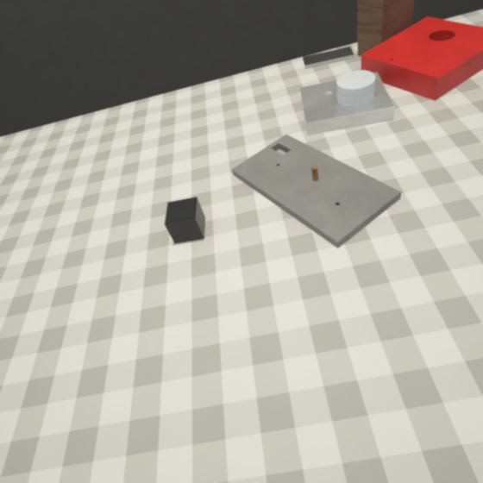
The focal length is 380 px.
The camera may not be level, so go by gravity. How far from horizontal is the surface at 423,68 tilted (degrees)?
Roughly 2 deg.
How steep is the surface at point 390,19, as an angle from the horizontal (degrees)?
Roughly 90 deg.
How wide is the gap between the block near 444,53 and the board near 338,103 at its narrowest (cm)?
Roughly 0.7 centimetres.
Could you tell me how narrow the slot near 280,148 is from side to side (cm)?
Roughly 1.3 centimetres.
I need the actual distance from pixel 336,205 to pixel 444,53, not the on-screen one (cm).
Roughly 28.7 centimetres.
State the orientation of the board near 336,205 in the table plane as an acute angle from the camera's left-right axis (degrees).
Roughly 53 deg.
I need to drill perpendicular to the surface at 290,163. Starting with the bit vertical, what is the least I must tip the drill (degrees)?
Roughly 0 deg.
